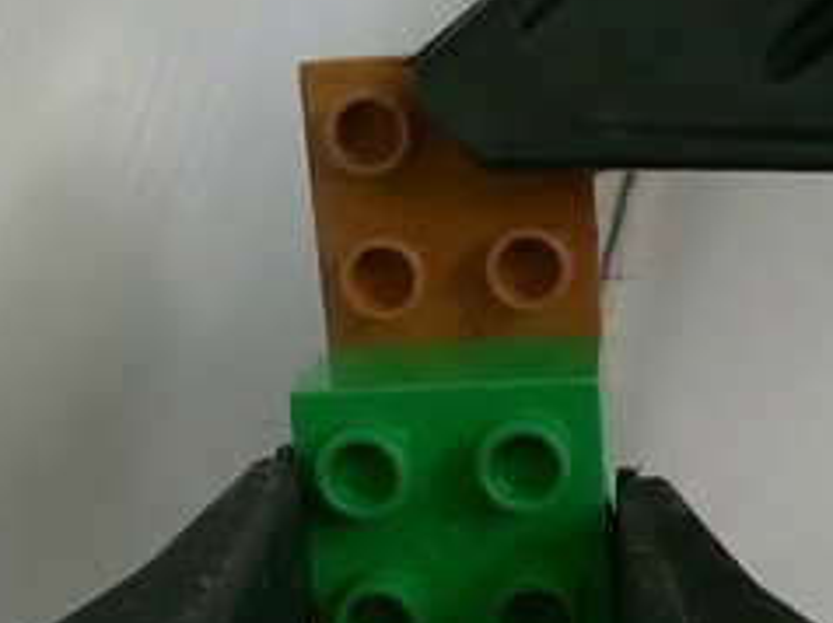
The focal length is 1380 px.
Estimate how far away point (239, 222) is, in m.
0.283
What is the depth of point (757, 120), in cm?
13.9
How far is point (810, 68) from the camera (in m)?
0.137
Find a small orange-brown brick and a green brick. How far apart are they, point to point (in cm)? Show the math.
Small orange-brown brick: pixel (439, 250), depth ≈ 15.1 cm
Green brick: pixel (456, 460), depth ≈ 14.0 cm
Gap across the image ≈ 2.2 cm
Depth gap = 15.1 - 14.0 = 1.1 cm
Total distance = √(gap across the image² + depth gap²) = √(2.2² + 1.1²) = 2.5 cm
